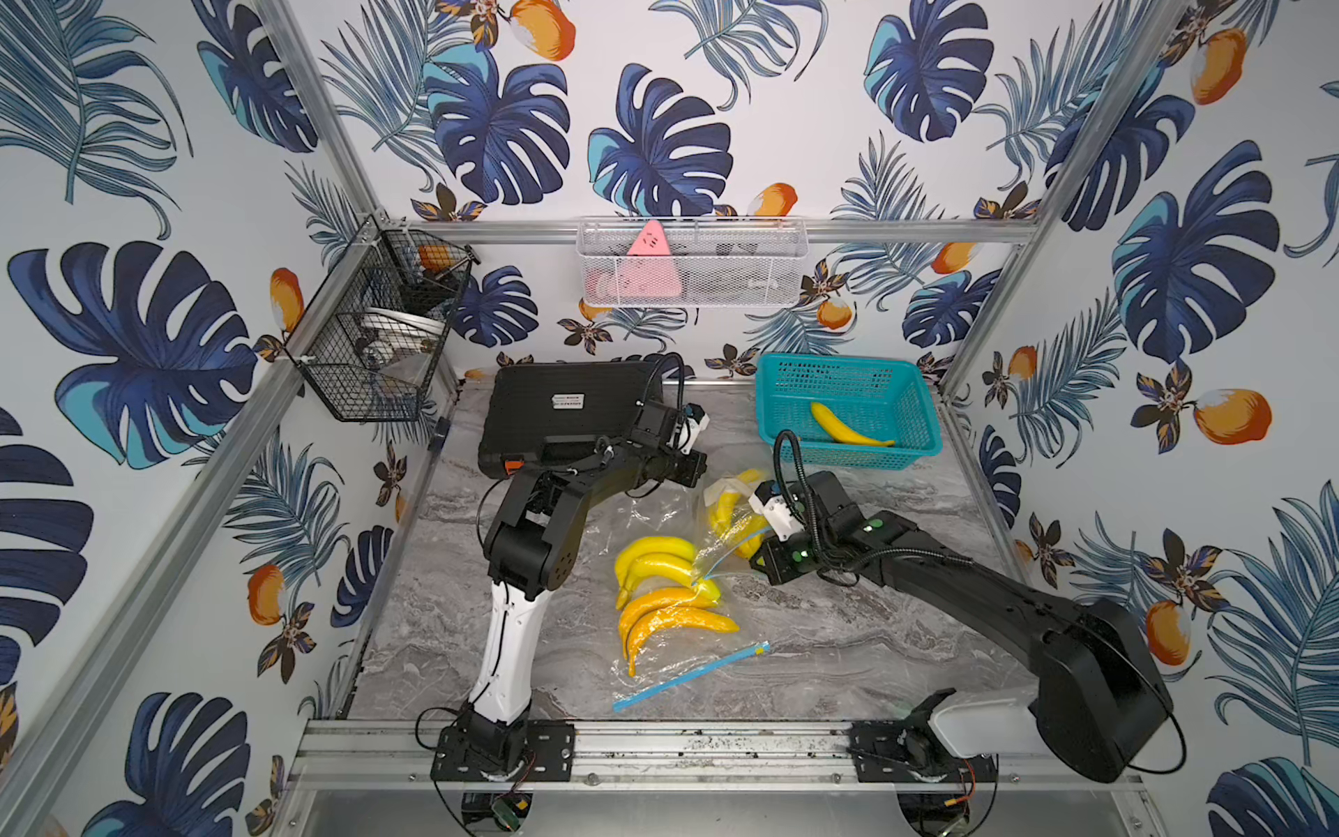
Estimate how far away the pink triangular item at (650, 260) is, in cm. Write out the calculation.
Opposite edges: (650, 220), (650, 299)
Physical size ≈ 13.6 cm
Size in pixels = 299 - 220 = 79 px
Focal length ≈ 520 px
Depth = focal length · physical size / size in pixels = 520 · 13.6 / 79 = 89.5 cm
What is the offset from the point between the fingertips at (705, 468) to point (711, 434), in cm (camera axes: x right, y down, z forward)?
2.1, -7.0, 11.6
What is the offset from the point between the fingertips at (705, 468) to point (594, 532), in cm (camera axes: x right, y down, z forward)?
-20.7, 11.2, -8.8
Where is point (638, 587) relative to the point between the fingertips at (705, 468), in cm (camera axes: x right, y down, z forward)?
-12.5, 20.4, -11.8
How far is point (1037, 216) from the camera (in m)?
0.933
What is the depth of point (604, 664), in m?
0.832
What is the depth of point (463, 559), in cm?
96.1
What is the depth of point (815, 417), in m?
1.163
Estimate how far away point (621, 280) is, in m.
0.907
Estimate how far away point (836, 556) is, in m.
0.632
